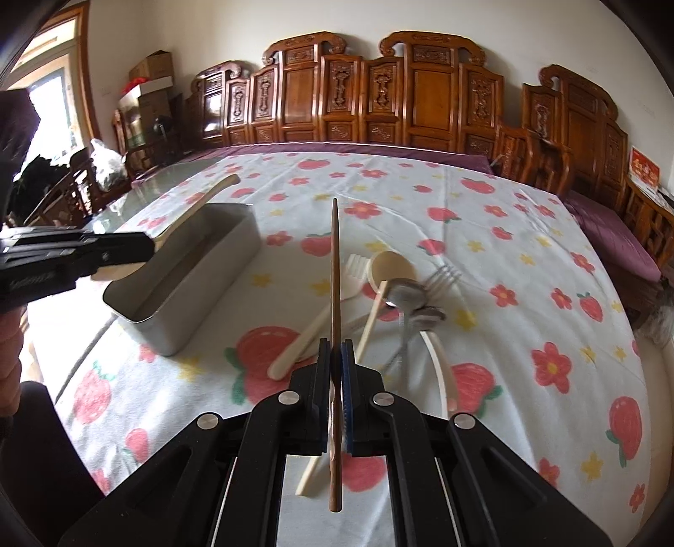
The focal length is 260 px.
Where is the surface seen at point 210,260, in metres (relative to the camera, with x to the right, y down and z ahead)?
(-0.126, -0.024, 0.240)

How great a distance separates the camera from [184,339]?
8.63 inches

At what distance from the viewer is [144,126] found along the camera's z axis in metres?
1.242

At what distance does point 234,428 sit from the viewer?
0.070 metres

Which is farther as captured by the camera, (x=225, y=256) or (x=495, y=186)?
(x=495, y=186)

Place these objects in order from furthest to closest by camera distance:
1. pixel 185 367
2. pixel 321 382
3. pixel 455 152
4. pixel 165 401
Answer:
pixel 455 152 → pixel 185 367 → pixel 165 401 → pixel 321 382

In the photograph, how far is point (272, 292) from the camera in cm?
27.1

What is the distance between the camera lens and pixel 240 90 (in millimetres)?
1230

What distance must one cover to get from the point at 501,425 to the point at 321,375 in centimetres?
16.3

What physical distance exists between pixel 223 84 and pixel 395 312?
6.136ft

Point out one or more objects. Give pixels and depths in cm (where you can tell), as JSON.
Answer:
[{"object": "metal fork", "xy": [442, 279], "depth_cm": 26.9}, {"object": "brown chopstick", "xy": [334, 269]}, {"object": "cream spoon", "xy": [390, 269], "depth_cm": 25.4}]

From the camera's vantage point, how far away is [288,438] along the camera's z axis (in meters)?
0.066

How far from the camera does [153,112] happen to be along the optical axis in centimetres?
125.6

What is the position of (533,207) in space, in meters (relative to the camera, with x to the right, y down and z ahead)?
(0.404, -0.156, 0.400)

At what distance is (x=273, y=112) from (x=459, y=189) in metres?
1.293

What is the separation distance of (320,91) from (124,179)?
146.7 centimetres

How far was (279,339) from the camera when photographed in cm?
22.6

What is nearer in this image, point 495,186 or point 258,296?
point 258,296
